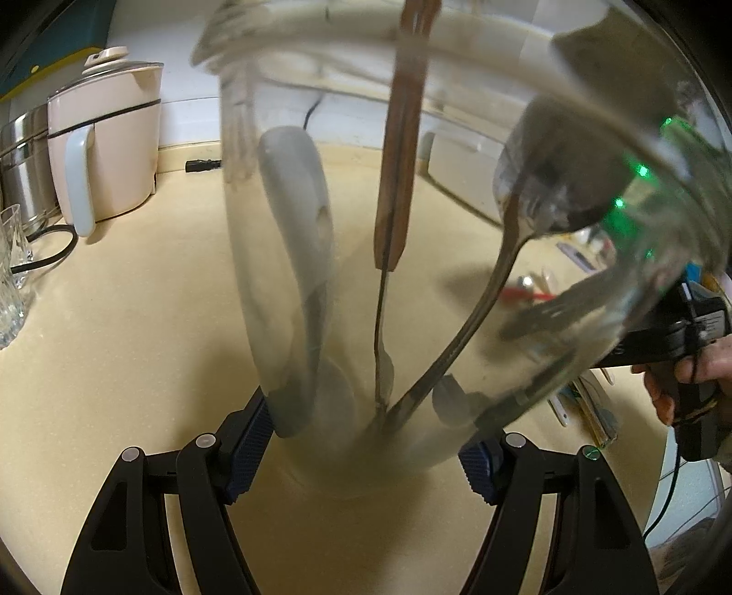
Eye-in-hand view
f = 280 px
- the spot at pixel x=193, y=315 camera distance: 17.3 centimeters.
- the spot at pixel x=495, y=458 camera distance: 6.9 centimeters.
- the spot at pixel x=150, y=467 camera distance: 6.0 centimeters.
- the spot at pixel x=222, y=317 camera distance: 17.9 centimeters.
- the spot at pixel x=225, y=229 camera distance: 25.8 centimeters.
